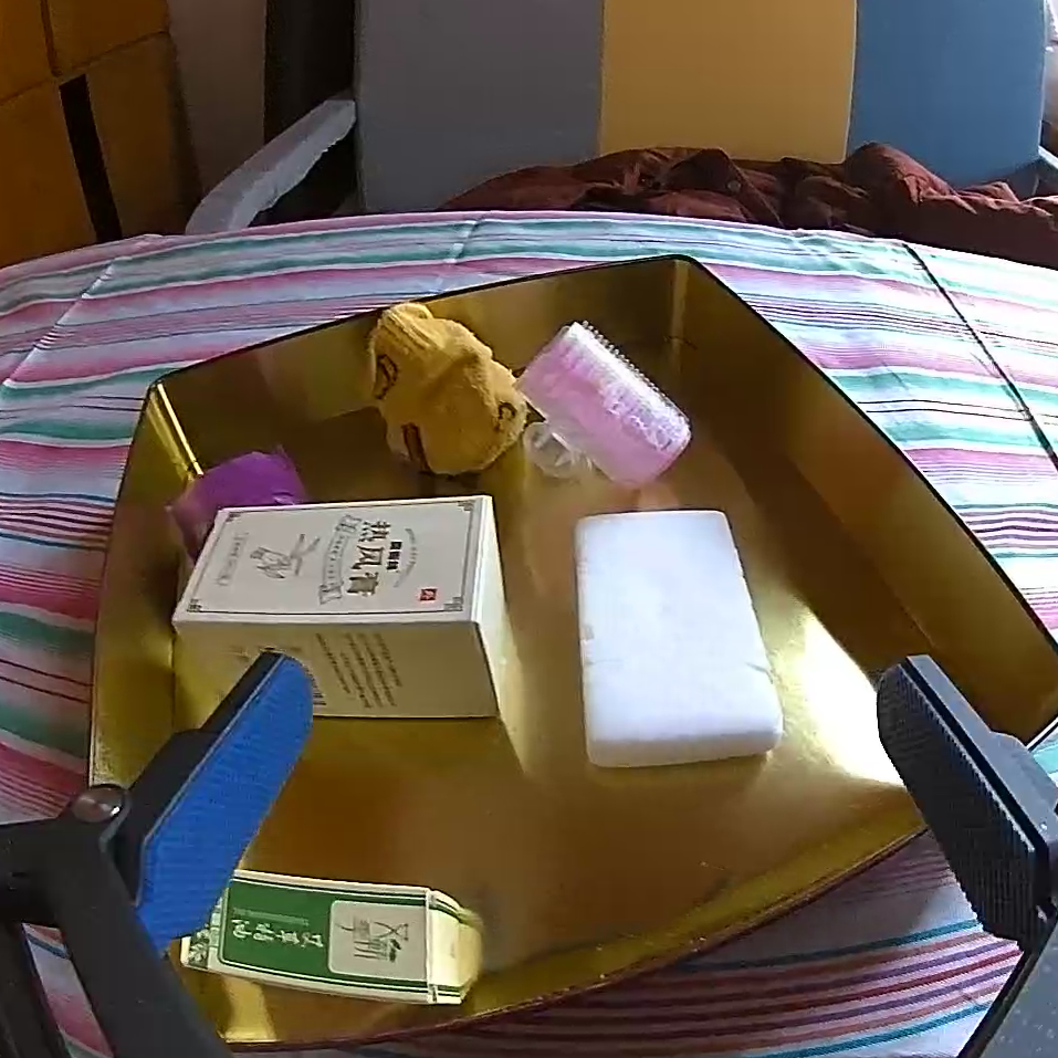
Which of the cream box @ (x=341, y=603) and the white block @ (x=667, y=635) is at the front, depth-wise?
The cream box is in front.

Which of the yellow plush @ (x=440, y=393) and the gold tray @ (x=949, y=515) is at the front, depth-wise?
The gold tray is in front.

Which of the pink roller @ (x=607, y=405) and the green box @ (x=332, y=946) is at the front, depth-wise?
The green box is in front.

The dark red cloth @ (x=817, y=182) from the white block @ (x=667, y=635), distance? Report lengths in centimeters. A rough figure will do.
About 78 cm apart.

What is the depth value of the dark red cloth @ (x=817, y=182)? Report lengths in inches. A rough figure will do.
Around 32 in.

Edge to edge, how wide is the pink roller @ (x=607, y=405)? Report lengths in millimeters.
41 mm

